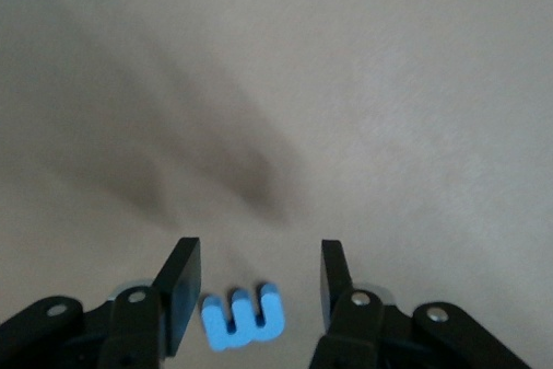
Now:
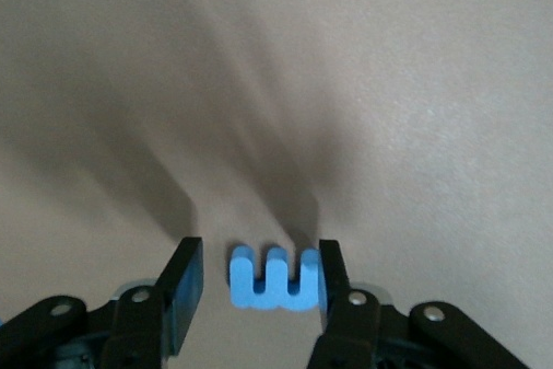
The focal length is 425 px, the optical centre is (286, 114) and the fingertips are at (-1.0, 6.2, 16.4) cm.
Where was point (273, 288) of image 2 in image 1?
[243, 325]
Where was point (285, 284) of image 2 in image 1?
[253, 319]
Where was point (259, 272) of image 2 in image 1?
[228, 314]
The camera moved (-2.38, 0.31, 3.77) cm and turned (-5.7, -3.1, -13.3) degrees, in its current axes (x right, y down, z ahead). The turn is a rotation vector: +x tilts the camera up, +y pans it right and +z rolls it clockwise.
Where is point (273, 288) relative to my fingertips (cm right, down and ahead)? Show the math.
Match in image 1: (243, 325)
Lens distortion: small
With the camera's turn undone = (243, 325) rotated by (5.7, 3.1, 13.3) degrees = (227, 262)
Shift in x = 227 − 273 = -46 px
Pixels from centre = 227 − 286 = -59 px
Depth = (focal length × move right − pixels from centre × move ahead) ÷ shift = (425 × (-2.38) − (-59) × 3.77) ÷ (-46) = (-1011.5 − (-222.43)) ÷ (-46) = -789.07 ÷ (-46) = 17.2 cm
Right of the camera = (x − centre x) × depth ÷ focal length = (273 − 286) × 17.2 ÷ 425 = -0.5 cm
Down from the camera = (y − centre y) × depth ÷ focal length = (288 − 114) × 17.2 ÷ 425 = 7.0 cm
Offset = (right, down, depth) − fingertips = (-0.5, 7.0, 17.2) − (-1.0, 6.2, 16.4) = (0.5, 0.8, 0.8) cm
Would closing now pinch that exact spot? maybe
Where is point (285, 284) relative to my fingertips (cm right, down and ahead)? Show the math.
Match in image 1: (253, 319)
Lens distortion: small
With the camera's turn undone = (253, 319) rotated by (5.7, 3.1, 13.3) degrees = (237, 259)
Shift in x = 237 − 285 = -48 px
Pixels from centre = 237 − 286 = -49 px
Depth = (focal length × move right − pixels from centre × move ahead) ÷ shift = (425 × (-2.38) − (-49) × 3.77) ÷ (-48) = (-1011.5 − (-184.73)) ÷ (-48) = -826.77 ÷ (-48) = 17.2 cm
Right of the camera = (x − centre x) × depth ÷ focal length = (285 − 286) × 17.2 ÷ 425 = 0.0 cm
Down from the camera = (y − centre y) × depth ÷ focal length = (284 − 114) × 17.2 ÷ 425 = 6.9 cm
Offset = (right, down, depth) − fingertips = (0.0, 6.9, 17.2) − (-1.0, 6.2, 16.4) = (1.0, 0.7, 0.8) cm
Would closing now pinch that exact spot? maybe
